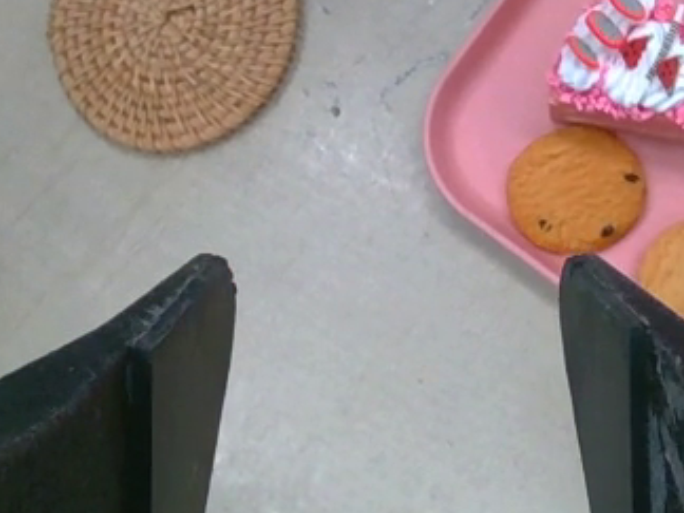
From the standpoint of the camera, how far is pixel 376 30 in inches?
12.49

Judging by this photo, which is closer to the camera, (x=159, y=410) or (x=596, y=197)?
(x=159, y=410)

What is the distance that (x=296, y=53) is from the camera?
1.068 ft

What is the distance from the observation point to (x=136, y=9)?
0.340 metres

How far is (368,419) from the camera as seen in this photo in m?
0.312

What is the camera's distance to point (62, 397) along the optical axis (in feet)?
0.276

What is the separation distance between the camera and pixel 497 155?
0.301m

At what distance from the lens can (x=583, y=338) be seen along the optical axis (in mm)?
127

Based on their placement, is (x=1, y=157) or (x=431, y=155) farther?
(x=1, y=157)

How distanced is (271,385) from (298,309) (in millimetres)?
28

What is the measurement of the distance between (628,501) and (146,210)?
0.261 m

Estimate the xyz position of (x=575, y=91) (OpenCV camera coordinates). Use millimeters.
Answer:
(69, -48, 262)

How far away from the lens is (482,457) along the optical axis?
300 millimetres

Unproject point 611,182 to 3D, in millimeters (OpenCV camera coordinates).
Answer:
(85, -23, 283)

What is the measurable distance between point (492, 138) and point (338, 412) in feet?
0.346

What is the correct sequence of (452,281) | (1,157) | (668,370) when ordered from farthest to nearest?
(1,157), (452,281), (668,370)

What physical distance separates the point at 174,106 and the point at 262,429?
0.118m

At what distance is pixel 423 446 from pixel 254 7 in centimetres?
16.3

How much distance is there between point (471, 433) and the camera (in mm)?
302

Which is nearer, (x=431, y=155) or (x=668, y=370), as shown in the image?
(x=668, y=370)

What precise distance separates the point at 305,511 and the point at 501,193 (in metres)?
0.125

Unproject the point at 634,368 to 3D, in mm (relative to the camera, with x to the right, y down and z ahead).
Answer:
(32, 12, 100)

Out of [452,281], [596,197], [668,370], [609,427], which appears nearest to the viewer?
[668,370]
